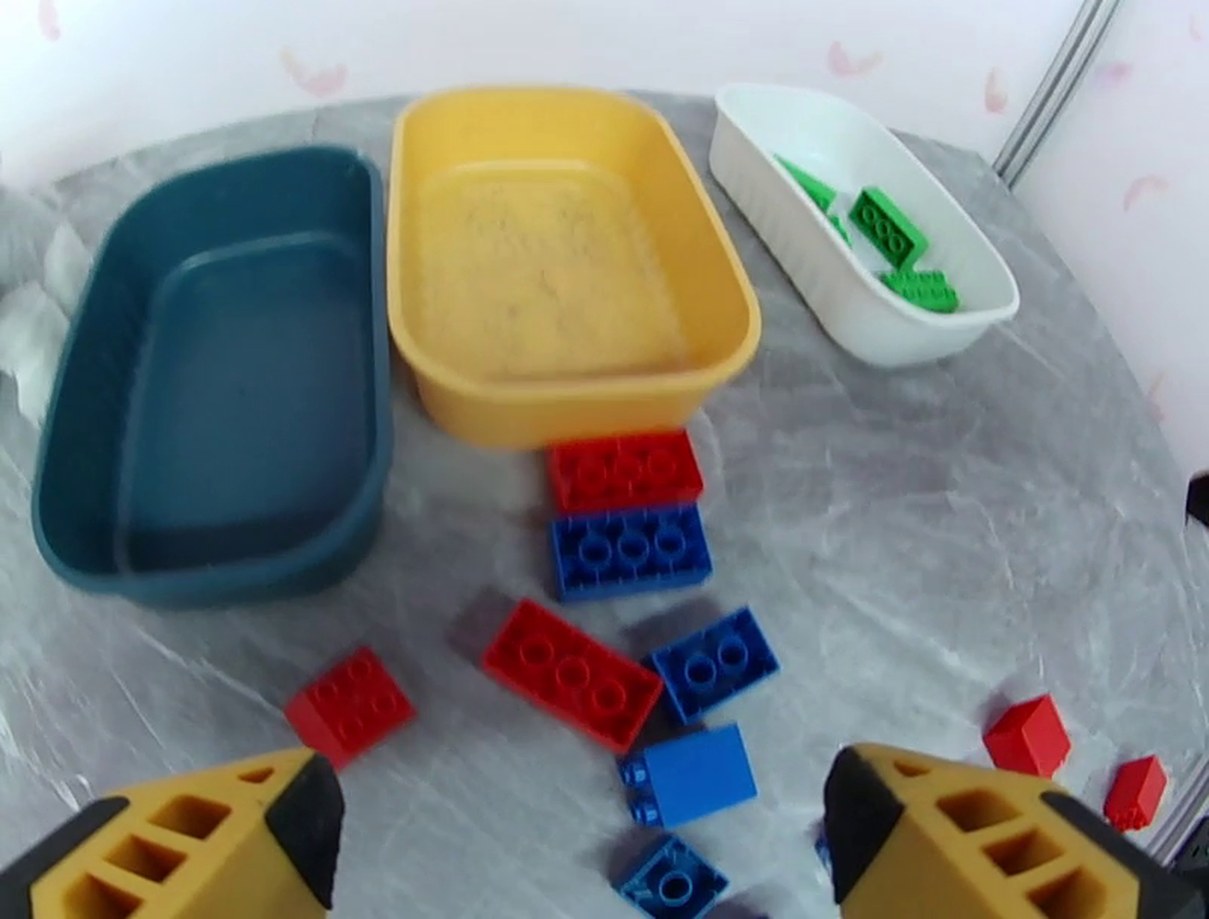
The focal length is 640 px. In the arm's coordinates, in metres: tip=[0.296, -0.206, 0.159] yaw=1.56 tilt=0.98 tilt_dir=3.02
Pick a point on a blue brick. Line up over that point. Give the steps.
Blue brick: at (630, 550)
Spot straight below the gripper: (526, 786)
Error right in the picture ≈ 0.040 m
Error up in the picture ≈ 0.098 m
Picture right, in the arm's axes = (cos(yaw), sin(yaw)) = (cos(1.56), sin(1.56)) = (0.011, 1.000)
Picture up, in the arm's axes = (-sin(yaw), cos(yaw)) = (-1.000, 0.011)
Move = error right × picture right + error up × picture up = 0.040 × (0.011, 1.000) + 0.098 × (-1.000, 0.011) = (-0.098, 0.041) m
New position = tip + move = (0.296, -0.206) + (-0.098, 0.041) = (0.198, -0.165) m
Distance to move = √((-0.098)² + 0.041²) = 0.106 m
Already lined up (within 0.02 m)? 0.106 ≥ 0.02, so no
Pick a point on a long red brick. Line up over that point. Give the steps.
Long red brick: at (572, 673)
Spot straight below the gripper: (526, 786)
Error right in the picture ≈ 0.016 m
Error up in the picture ≈ 0.045 m
Picture right, in the arm's axes = (cos(yaw), sin(yaw)) = (cos(1.56), sin(1.56)) = (0.011, 1.000)
Picture up, in the arm's axes = (-sin(yaw), cos(yaw)) = (-1.000, 0.011)
Move = error right × picture right + error up × picture up = 0.016 × (0.011, 1.000) + 0.045 × (-1.000, 0.011) = (-0.045, 0.016) m
New position = tip + move = (0.296, -0.206) + (-0.045, 0.016) = (0.251, -0.190) m
Distance to move = √((-0.045)² + 0.016²) = 0.048 m
Already lined up (within 0.02 m)? 0.048 ≥ 0.02, so no
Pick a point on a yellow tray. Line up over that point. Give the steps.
Yellow tray: at (573, 405)
Spot straight below the gripper: (526, 786)
Error right in the picture ≈ 0.010 m
Error up in the picture ≈ 0.142 m
Picture right, in the arm's axes = (cos(yaw), sin(yaw)) = (cos(1.56), sin(1.56)) = (0.011, 1.000)
Picture up, in the arm's axes = (-sin(yaw), cos(yaw)) = (-1.000, 0.011)
Move = error right × picture right + error up × picture up = 0.010 × (0.011, 1.000) + 0.142 × (-1.000, 0.011) = (-0.142, 0.012) m
New position = tip + move = (0.296, -0.206) + (-0.142, 0.012) = (0.154, -0.194) m
Distance to move = √((-0.142)² + 0.012²) = 0.143 m
Already lined up (within 0.02 m)? 0.143 ≥ 0.02, so no
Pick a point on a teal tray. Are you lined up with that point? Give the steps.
Teal tray: at (227, 572)
Spot straight below the gripper: (526, 786)
Error right in the picture ≈ -0.107 m
Error up in the picture ≈ 0.059 m
Picture right, in the arm's axes = (cos(yaw), sin(yaw)) = (cos(1.56), sin(1.56)) = (0.011, 1.000)
Picture up, in the arm's axes = (-sin(yaw), cos(yaw)) = (-1.000, 0.011)
Move = error right × picture right + error up × picture up = -0.107 × (0.011, 1.000) + 0.059 × (-1.000, 0.011) = (-0.060, -0.106) m
New position = tip + move = (0.296, -0.206) + (-0.060, -0.106) = (0.236, -0.312) m
Distance to move = √((-0.060)² + (-0.106)²) = 0.122 m
Lined up (within 0.02 m)? 0.122 ≥ 0.02, so no
